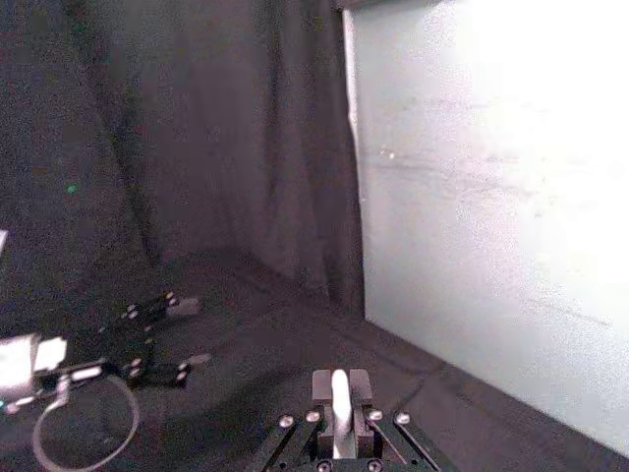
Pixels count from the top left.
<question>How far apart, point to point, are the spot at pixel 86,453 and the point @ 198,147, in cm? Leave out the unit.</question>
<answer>57.8</answer>
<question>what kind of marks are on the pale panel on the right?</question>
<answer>faint dark smudges and streaks</answer>
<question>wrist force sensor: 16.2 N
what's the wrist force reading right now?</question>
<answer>16.2 N</answer>
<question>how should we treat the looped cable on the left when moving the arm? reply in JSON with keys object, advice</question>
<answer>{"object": "looped cable", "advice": "keep clear of the loop so it doesn't snag, and don't pull on it"}</answer>
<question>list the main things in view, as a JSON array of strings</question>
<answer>["dark fabric backdrop", "pale panel", "second robot gripper", "looped cable", "gripper jaws in the foreground", "white rod-like item at the jaws"]</answer>
